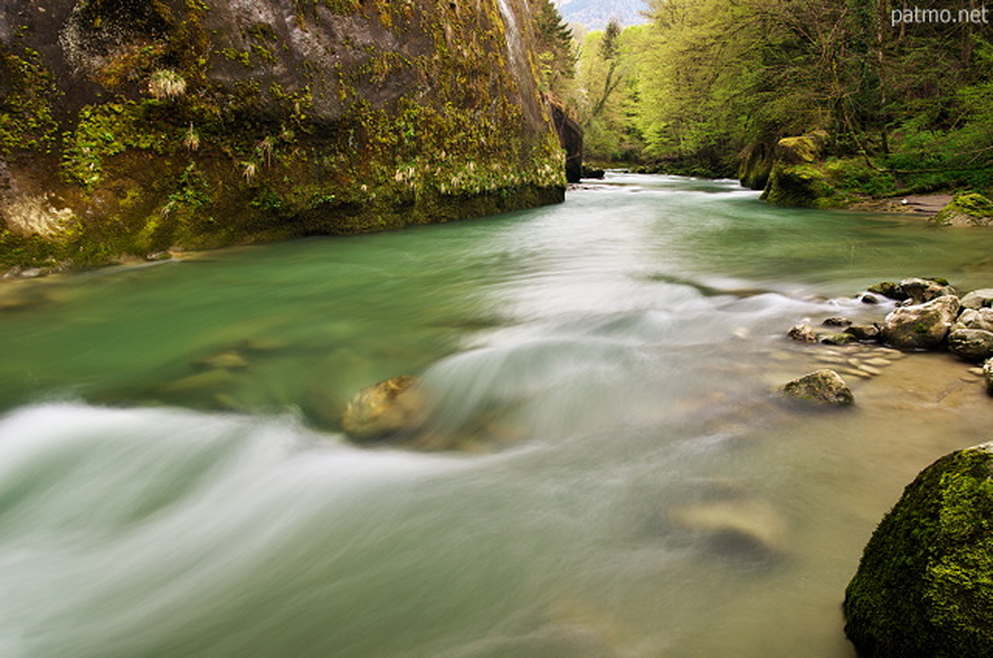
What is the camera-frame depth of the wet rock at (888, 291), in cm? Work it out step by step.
Edge pixels: (869, 287), (905, 299)
Actual size across the view ≈ 37.8 cm
Size in pixels = √((905 − 869)² + (299 − 287)²) = 38 px
Focal length ≈ 530 px
Depth = focal length × actual size / size in pixels = 530 × 37.8 / 38 = 527.2 cm
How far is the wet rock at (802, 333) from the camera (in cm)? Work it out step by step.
Edge pixels: (787, 332), (818, 336)
Actual size across the view ≈ 24.2 cm
Size in pixels = √((818 − 787)² + (336 − 332)²) = 31 px
Depth = focal length × actual size / size in pixels = 530 × 24.2 / 31 = 413.7 cm
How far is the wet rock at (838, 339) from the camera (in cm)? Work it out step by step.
Edge pixels: (819, 340), (854, 338)
Actual size across the view ≈ 26.0 cm
Size in pixels = √((854 − 819)² + (340 − 338)²) = 35 px
Depth = focal length × actual size / size in pixels = 530 × 26.0 / 35 = 393.7 cm
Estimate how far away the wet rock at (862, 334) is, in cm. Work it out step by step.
Edge pixels: (844, 332), (880, 332)
Actual size across the view ≈ 27.0 cm
Size in pixels = 880 − 844 = 36 px
Depth = focal length × actual size / size in pixels = 530 × 27.0 / 36 = 397.5 cm
